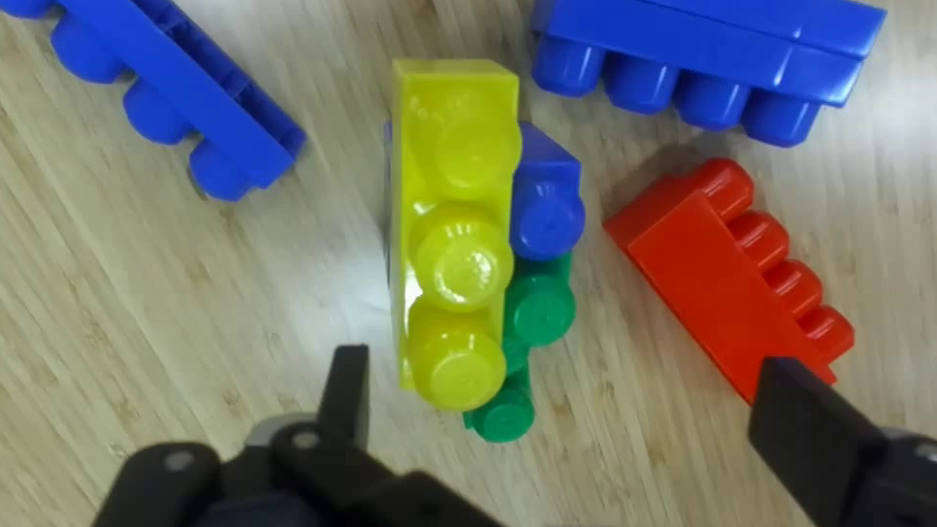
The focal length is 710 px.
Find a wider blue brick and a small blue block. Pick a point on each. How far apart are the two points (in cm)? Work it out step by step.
Wider blue brick: pixel (737, 76), depth ≈ 27.2 cm
Small blue block: pixel (125, 32), depth ≈ 24.2 cm
Difference in the image plane ≈ 22.0 cm
Depth difference = 27.2 - 24.2 = 3.0 cm
Distance = sqrt(difference in the image plane^2 + depth difference^2) = sqrt(22.0^2 + 3.0^2) = 22.2 cm
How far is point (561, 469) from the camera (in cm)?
38.0
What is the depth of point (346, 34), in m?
0.28
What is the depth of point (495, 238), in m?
0.18
